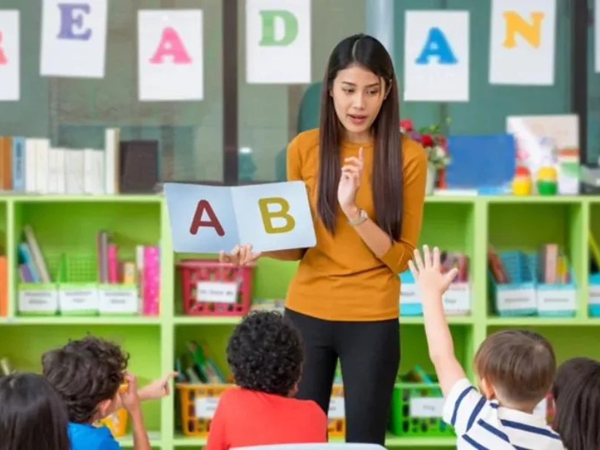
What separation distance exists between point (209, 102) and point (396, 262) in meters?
2.80

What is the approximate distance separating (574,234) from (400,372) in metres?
0.89

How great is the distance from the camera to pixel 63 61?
7.36m

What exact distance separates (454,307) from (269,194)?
2404 millimetres

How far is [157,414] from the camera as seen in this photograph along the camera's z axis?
24.6 feet

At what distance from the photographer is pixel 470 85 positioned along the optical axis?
7541 mm

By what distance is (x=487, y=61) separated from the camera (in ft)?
24.7

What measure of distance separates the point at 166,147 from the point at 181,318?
790mm

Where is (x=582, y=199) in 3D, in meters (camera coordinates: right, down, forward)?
(1.03, -0.09, 7.05)

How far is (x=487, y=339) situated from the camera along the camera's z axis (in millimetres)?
4028

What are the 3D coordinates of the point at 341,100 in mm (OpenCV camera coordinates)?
(104, -312, 4825)

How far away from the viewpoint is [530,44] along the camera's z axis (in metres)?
7.46

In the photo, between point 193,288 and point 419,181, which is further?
point 193,288

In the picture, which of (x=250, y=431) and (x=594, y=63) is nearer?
(x=250, y=431)

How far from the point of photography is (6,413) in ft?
11.2

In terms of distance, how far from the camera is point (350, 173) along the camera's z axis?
4684 millimetres

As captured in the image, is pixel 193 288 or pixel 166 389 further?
pixel 193 288

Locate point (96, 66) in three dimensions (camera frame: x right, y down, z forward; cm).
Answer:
(-78, -61, 737)

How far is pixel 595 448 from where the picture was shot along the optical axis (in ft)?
12.9

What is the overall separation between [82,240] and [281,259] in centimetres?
254

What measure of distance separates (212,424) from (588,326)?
3.51 meters
